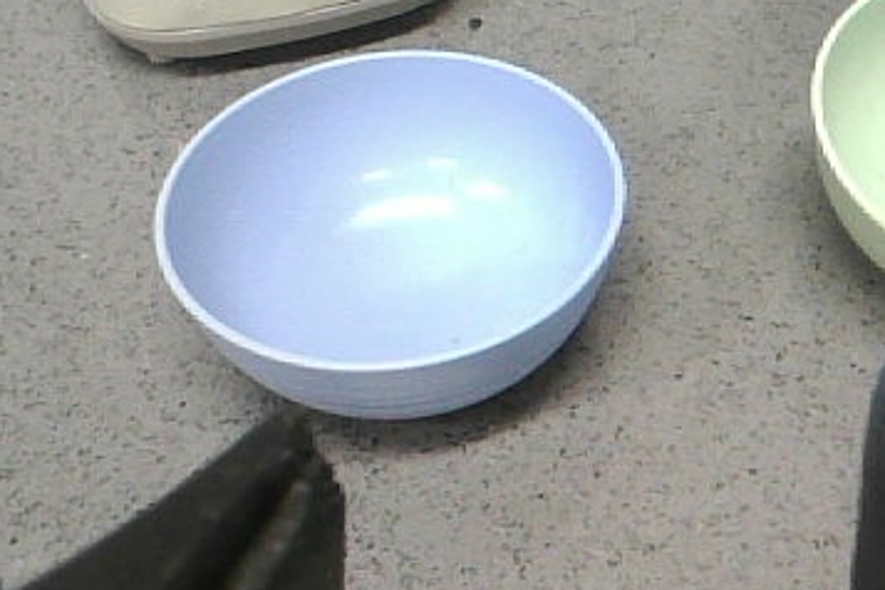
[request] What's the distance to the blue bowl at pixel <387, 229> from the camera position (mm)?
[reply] 403 mm
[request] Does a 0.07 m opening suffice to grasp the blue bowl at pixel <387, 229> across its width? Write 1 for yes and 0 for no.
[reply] 0
